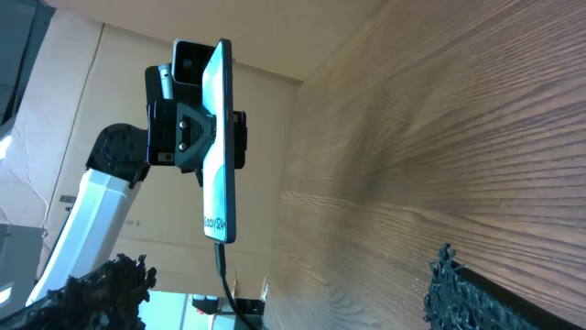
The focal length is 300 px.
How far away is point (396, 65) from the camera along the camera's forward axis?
48.5 centimetres

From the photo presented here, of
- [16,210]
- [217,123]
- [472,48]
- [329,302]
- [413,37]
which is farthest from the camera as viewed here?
[16,210]

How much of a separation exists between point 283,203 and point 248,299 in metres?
0.352

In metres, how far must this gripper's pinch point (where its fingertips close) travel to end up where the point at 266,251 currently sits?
0.974

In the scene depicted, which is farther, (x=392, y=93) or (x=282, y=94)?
(x=282, y=94)

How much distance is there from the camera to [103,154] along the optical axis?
34.4cm

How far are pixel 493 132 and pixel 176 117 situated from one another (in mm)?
314

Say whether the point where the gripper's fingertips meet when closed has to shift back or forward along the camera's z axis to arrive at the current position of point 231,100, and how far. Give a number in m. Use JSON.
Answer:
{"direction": "forward", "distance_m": 0.128}

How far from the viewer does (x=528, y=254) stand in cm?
24.2

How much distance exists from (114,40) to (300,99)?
596 mm

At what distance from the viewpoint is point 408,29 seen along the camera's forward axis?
466 millimetres

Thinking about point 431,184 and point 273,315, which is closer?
point 431,184

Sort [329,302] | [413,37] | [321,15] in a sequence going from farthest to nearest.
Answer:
[321,15] → [329,302] → [413,37]

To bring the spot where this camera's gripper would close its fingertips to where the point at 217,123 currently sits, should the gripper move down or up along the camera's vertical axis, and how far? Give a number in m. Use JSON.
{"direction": "up", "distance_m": 0.066}

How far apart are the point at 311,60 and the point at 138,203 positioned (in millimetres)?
681

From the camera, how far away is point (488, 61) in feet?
1.030

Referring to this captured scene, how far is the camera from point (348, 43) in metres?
0.699

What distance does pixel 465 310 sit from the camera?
7.9 cm

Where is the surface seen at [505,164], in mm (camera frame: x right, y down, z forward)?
(201, 1, 275)

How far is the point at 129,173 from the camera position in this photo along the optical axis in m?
0.353

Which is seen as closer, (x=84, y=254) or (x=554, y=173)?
(x=554, y=173)

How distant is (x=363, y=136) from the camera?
548mm

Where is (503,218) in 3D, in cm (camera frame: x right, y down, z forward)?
(19.4, 5.0, 26.8)

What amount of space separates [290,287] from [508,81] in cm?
67.4

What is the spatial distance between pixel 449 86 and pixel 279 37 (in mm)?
508

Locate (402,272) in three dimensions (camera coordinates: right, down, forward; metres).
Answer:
(0.145, 0.141, 0.383)

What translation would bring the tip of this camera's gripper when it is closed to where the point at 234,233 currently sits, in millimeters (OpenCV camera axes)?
(-39, 15, 118)
